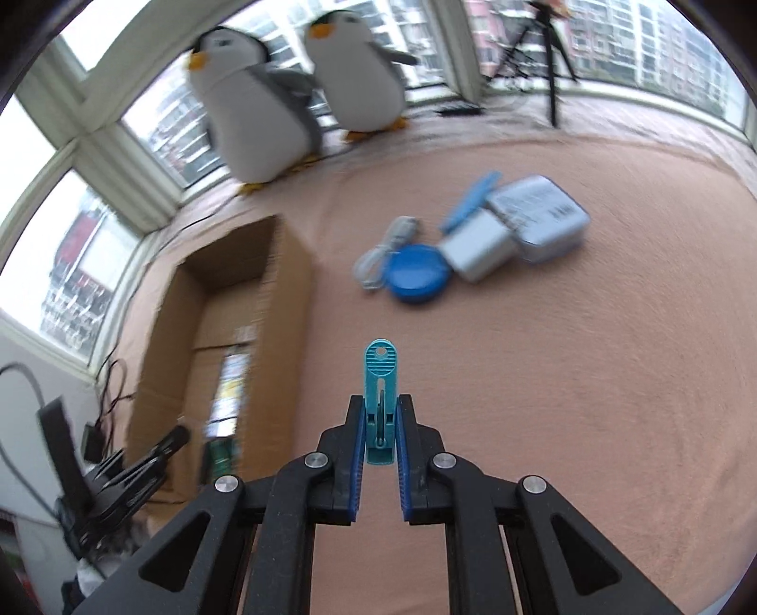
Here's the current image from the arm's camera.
[request] Estimate the blue round disc at column 416, row 274's real width, not how big it looks in the image. I need it in inches. Roughly is fine.
[reply] approx. 2 inches
[request] Whats the length of the teal clip at column 379, row 355
I need it in inches. Roughly is fine.
[reply] approx. 2 inches
[request] Checking: how far is the cardboard box at column 245, row 287 from my camera right now in inches? Roughly is fine.
[reply] approx. 12 inches
